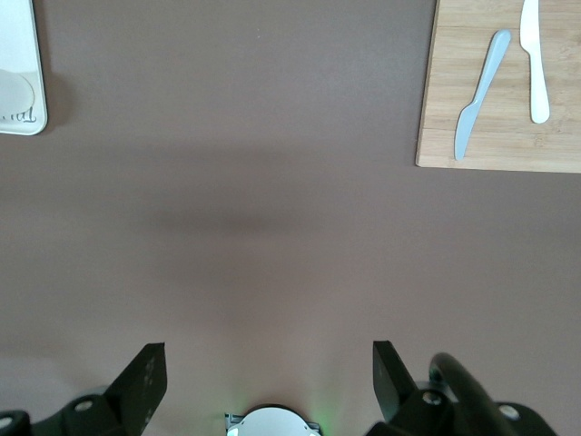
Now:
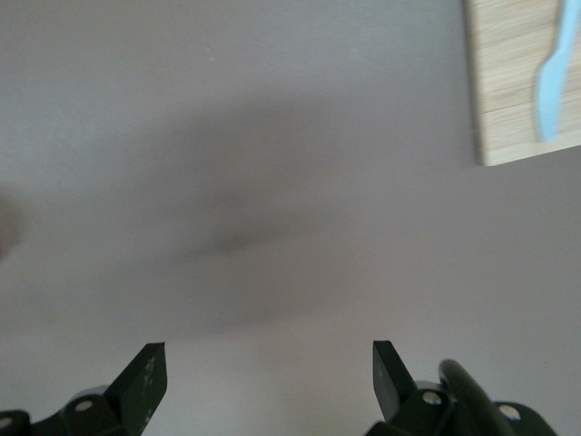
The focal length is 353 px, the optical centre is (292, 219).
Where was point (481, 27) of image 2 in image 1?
[433, 73]
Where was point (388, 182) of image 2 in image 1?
[352, 158]
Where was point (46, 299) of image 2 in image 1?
[68, 175]
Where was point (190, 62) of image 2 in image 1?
[244, 34]
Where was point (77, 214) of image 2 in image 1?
[122, 115]
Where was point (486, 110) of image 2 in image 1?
[425, 127]
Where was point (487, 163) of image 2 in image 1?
[419, 164]
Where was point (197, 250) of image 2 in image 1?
[202, 169]
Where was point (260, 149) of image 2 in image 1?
[271, 108]
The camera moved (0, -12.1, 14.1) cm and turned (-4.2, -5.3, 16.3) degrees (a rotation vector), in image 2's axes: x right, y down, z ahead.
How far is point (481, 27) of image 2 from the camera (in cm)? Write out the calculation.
Match in image 1: (433, 73)
Lens distortion: small
With the camera's turn undone = (433, 73) rotated by (4.2, 5.3, -16.3) degrees = (423, -6)
Shift in x = 423 - 481 = -58 px
Pixels from centre = 423 - 292 = 131 px
Depth = (focal length × move right - pixels from centre × move ahead) / shift = (353 × 0 - 131 × 14.1) / (-58) = (0 - 1847.1) / (-58) = -1847.1 / (-58) = 31.8 cm
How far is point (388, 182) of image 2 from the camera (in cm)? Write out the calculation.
Match in image 1: (352, 158)
Lens distortion: small
With the camera's turn undone = (352, 158) rotated by (4.2, 5.3, -16.3) degrees = (363, 110)
Shift in y = 110 - 182 = -72 px
Pixels from centre = 110 - 219 = -109 px
Depth = (focal length × move down - pixels from centre × move ahead) / shift = (353 × (-12.1) - (-109) × 14.1) / (-72) = (-4271.3 - (-1536.9)) / (-72) = -2734.4 / (-72) = 38.0 cm
